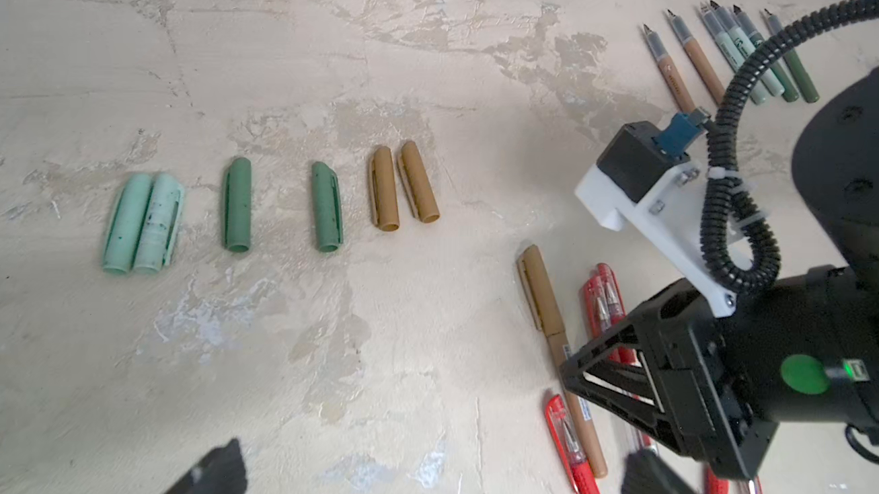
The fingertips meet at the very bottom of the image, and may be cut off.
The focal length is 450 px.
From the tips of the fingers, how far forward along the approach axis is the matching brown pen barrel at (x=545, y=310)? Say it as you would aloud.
Eighteen centimetres.
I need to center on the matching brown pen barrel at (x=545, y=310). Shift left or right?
Right.
